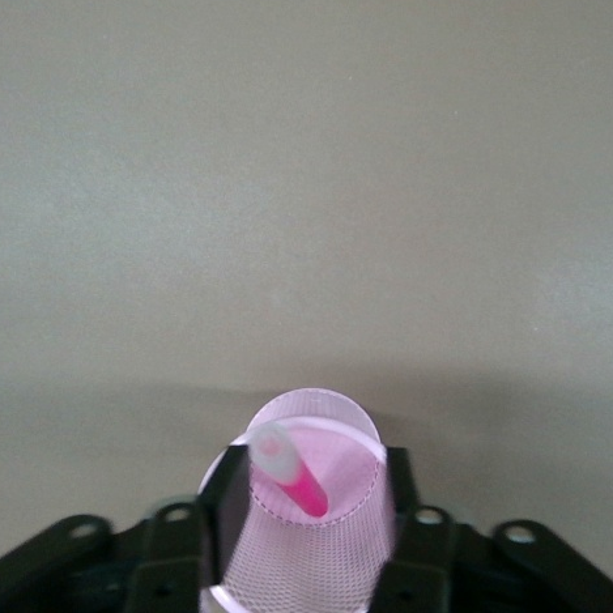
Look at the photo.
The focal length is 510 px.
How far across, left or right, is the pink marker from the jaws, in metres? Use signs: + is right. -0.019
